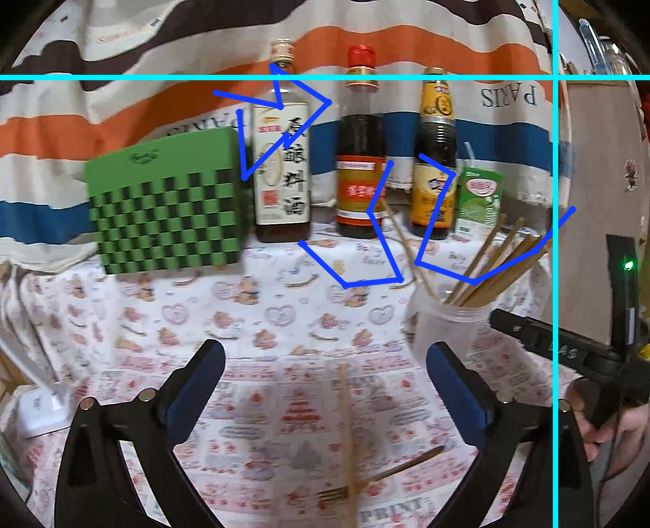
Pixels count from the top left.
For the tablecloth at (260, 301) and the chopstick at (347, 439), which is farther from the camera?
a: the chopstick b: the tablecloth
b
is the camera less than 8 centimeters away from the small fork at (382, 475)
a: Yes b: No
b
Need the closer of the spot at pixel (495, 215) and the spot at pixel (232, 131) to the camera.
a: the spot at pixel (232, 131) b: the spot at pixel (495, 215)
a
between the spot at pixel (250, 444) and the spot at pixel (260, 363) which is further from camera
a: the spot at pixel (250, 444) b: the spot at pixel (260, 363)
b
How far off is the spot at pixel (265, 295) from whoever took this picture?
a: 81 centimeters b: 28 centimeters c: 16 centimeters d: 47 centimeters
b
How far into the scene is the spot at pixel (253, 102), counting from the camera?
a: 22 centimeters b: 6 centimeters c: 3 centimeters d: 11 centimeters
a
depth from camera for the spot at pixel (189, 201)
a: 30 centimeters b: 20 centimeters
b
